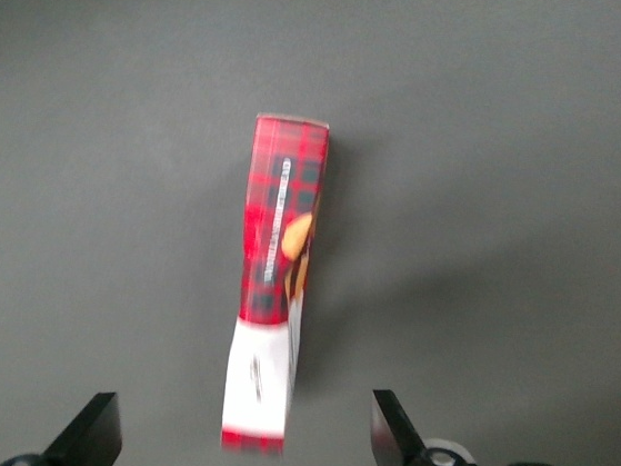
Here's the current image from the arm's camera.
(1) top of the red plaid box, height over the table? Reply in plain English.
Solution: The top of the red plaid box is 10.8 centimeters above the table.
